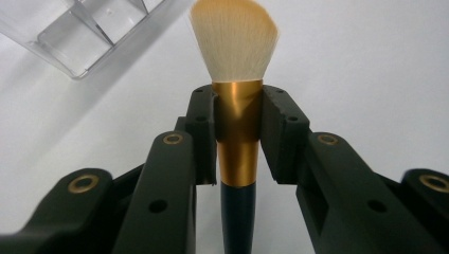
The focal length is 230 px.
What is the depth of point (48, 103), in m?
0.189
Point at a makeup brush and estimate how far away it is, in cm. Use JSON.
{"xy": [234, 26], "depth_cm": 9.1}
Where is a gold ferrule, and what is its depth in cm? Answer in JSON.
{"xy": [238, 101], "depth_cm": 10.1}
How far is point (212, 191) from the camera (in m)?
0.177
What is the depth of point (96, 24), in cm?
18.1
